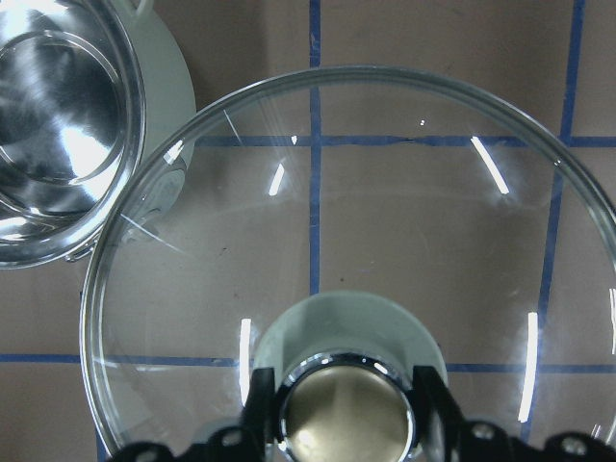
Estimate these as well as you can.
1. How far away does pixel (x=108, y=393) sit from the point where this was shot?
8.2 in
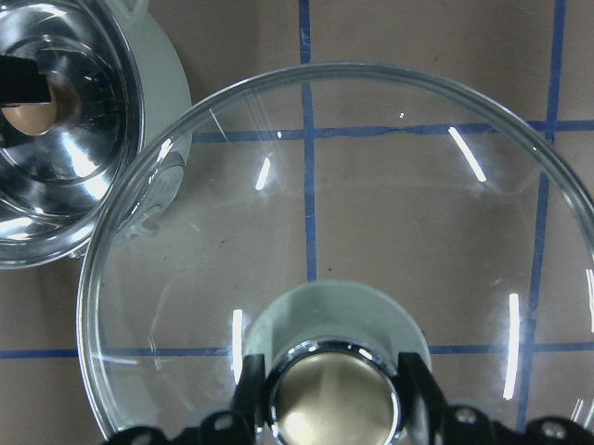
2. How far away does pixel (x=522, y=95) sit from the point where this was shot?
16.0 in
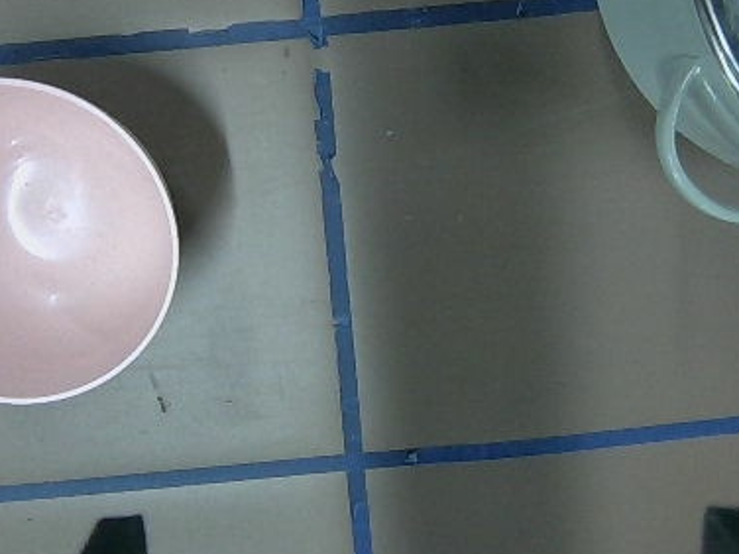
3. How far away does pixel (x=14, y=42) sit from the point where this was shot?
17.4 in
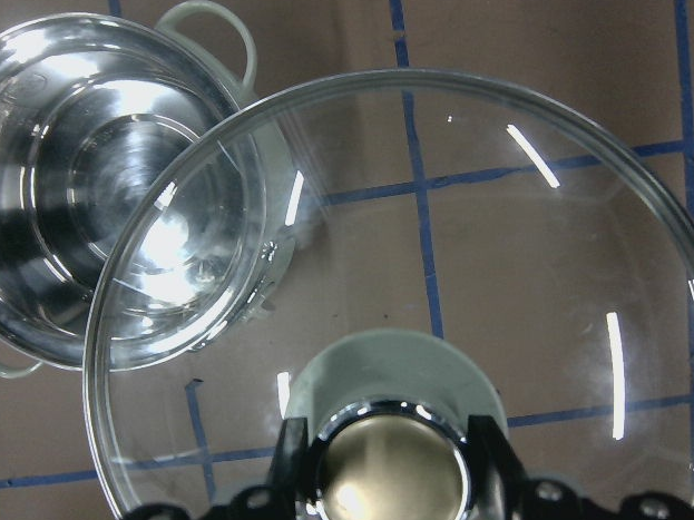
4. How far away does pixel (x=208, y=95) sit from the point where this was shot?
13.2 in
